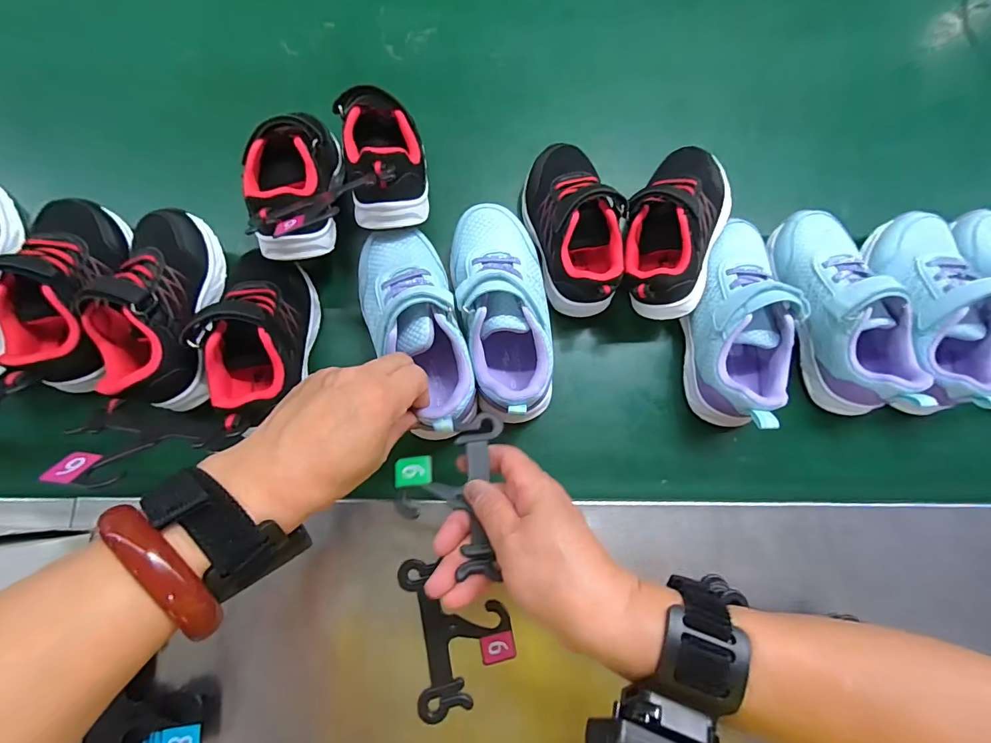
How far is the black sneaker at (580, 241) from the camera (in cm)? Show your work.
Edge pixels: (573, 145), (573, 317)
Actual span across the line of sight ≈ 14.7 cm
Span in the image = 317 - 145 = 172 px
Focal length ≈ 430 px
Depth = focal length × actual span / span in the image = 430 × 14.7 / 172 = 36.8 cm
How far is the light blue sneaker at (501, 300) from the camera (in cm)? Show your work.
Edge pixels: (480, 204), (529, 421)
Actual span across the line of sight ≈ 17.7 cm
Span in the image = √((529 - 480)² + (421 - 204)²) = 222 px
Depth = focal length × actual span / span in the image = 430 × 17.7 / 222 = 34.3 cm
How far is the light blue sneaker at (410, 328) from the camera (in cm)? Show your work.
Edge pixels: (383, 230), (443, 439)
Actual span across the line of sight ≈ 16.8 cm
Span in the image = √((443 - 383)² + (439 - 230)²) = 217 px
Depth = focal length × actual span / span in the image = 430 × 16.8 / 217 = 33.3 cm
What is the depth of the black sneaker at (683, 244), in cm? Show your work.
Edge pixels: (700, 147), (641, 316)
Actual span across the line of sight ≈ 15.2 cm
Span in the image = √((700 - 641)² + (316 - 147)²) = 179 px
Depth = focal length × actual span / span in the image = 430 × 15.2 / 179 = 36.5 cm
